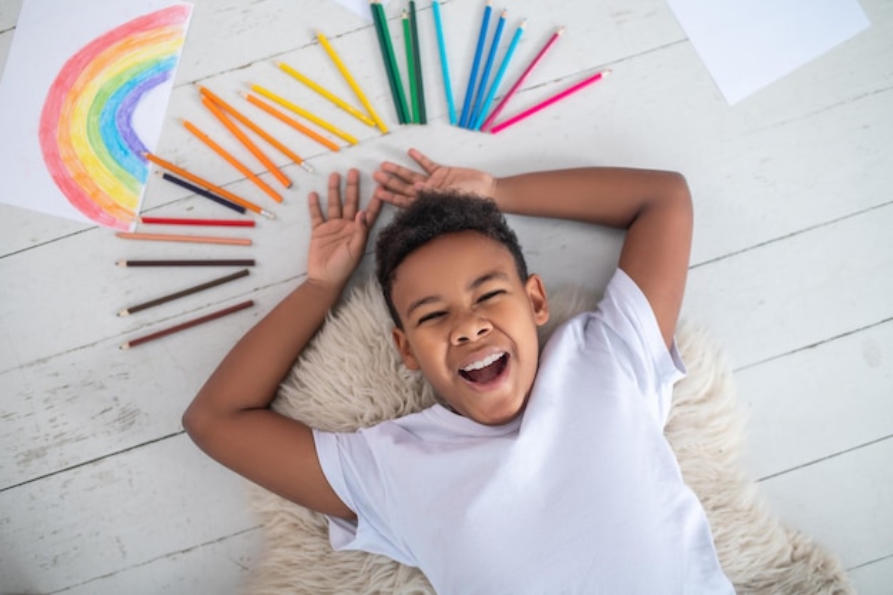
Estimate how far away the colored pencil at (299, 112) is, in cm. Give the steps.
Edges: (249, 84), (357, 143)
Actual size across the view: about 20.7 cm
Apparent size = sqrt((357 - 249)^2 + (143 - 84)^2) = 123 px
Focal length: about 620 px
Depth = focal length * actual size / apparent size = 620 * 20.7 / 123 = 104.3 cm
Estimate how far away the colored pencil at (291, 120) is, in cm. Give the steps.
Edges: (244, 94), (339, 150)
Actual size across the view: about 18.6 cm
Apparent size = sqrt((339 - 244)^2 + (150 - 94)^2) = 110 px
Depth = focal length * actual size / apparent size = 620 * 18.6 / 110 = 104.8 cm
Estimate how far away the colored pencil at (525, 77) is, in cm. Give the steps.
Edges: (562, 27), (482, 130)
Actual size across the view: about 22.0 cm
Apparent size = sqrt((562 - 482)^2 + (130 - 27)^2) = 130 px
Depth = focal length * actual size / apparent size = 620 * 22.0 / 130 = 104.9 cm
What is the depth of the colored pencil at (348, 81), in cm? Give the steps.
Edges: (316, 31), (386, 133)
Actual size across the view: about 20.9 cm
Apparent size = sqrt((386 - 316)^2 + (133 - 31)^2) = 124 px
Depth = focal length * actual size / apparent size = 620 * 20.9 / 124 = 104.5 cm
